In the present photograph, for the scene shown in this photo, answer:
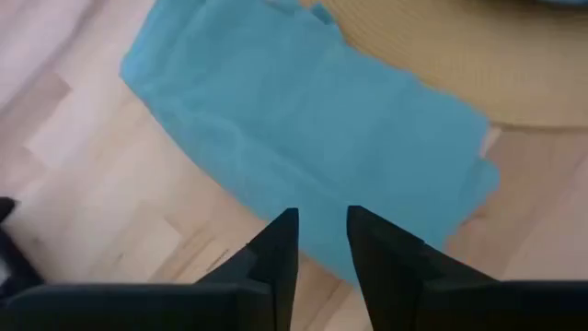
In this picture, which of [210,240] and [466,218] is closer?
[466,218]

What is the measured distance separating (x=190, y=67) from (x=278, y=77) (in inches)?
2.45

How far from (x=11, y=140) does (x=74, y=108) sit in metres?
0.069

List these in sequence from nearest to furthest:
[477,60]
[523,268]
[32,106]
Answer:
[523,268] < [477,60] < [32,106]

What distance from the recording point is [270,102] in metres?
0.204

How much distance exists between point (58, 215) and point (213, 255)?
0.143m

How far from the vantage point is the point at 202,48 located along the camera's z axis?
209mm

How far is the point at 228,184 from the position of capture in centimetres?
19.9

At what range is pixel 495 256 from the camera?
17.3cm

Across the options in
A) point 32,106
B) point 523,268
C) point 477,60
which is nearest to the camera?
point 523,268

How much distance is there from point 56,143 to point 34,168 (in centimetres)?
2.8

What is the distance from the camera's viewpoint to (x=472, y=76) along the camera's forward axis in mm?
197

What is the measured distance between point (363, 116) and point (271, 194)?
78 mm

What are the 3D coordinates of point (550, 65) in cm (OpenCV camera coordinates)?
(16.5, -6.4, 18.8)

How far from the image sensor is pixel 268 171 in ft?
0.625

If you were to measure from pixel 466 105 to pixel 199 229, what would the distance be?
200 mm

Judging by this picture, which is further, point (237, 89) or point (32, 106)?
point (32, 106)

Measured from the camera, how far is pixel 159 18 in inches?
8.21

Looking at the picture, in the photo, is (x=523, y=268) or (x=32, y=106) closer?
(x=523, y=268)

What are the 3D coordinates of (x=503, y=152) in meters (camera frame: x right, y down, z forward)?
(0.132, -0.008, 0.185)

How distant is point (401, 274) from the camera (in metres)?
0.064

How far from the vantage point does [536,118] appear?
184 mm

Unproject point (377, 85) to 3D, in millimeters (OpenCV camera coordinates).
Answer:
(56, -54, 200)
